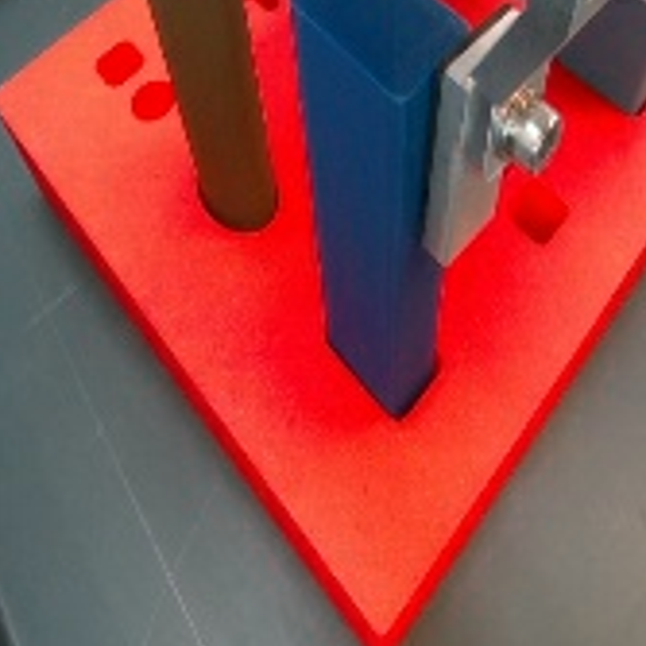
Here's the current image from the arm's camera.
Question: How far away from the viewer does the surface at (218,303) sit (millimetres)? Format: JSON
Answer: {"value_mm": 215}

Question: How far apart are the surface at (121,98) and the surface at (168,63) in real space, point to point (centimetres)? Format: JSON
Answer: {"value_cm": 8.1}

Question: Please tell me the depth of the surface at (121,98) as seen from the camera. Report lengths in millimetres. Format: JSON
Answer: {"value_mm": 257}

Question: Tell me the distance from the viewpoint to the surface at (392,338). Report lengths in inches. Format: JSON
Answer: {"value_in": 6.3}

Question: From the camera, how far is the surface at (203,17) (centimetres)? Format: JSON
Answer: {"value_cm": 16.5}

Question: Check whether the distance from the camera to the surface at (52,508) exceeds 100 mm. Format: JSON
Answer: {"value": true}

